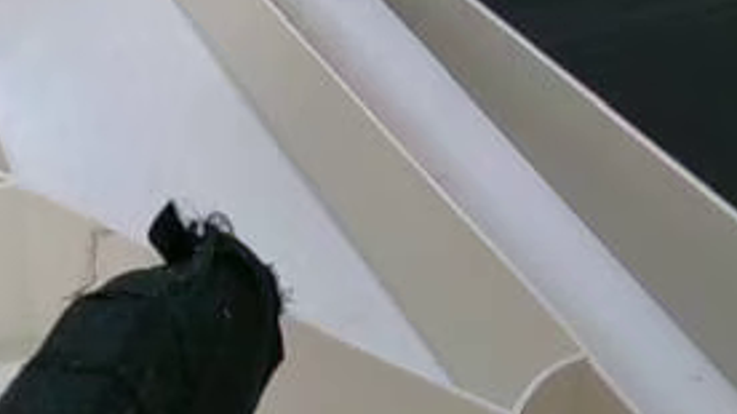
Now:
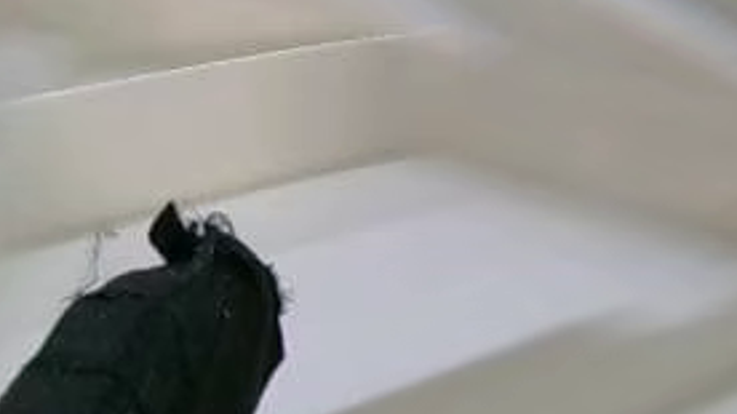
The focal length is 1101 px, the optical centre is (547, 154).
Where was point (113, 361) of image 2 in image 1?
on the gripper
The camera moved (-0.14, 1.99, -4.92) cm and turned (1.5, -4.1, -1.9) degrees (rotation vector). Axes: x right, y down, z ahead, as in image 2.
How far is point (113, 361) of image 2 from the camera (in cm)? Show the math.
In image 1: it moves with the camera, so can't triangulate
Depth by eye ≈ 7.4 cm
